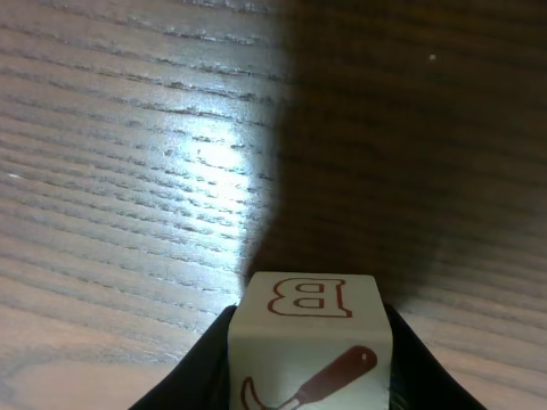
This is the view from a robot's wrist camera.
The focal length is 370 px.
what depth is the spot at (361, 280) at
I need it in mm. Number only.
88

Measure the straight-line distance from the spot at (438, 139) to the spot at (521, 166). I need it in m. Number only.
0.018

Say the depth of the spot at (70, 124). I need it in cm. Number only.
8.4

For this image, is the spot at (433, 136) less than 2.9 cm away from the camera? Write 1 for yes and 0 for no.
0

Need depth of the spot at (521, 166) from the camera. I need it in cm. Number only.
7.1

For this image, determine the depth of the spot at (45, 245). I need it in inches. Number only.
4.1

